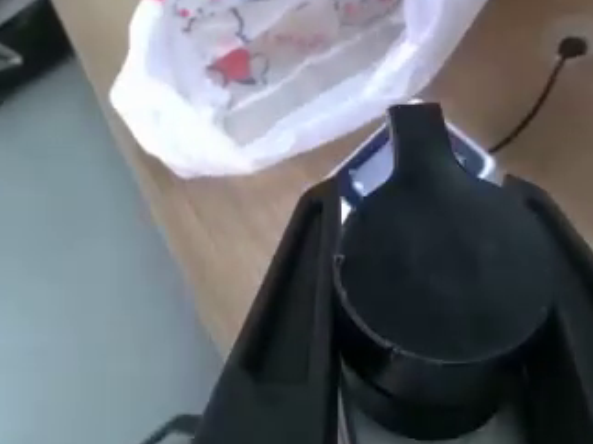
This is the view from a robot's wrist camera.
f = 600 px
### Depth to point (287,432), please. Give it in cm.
7.3cm

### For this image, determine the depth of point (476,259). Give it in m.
0.084m

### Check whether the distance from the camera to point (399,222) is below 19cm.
yes

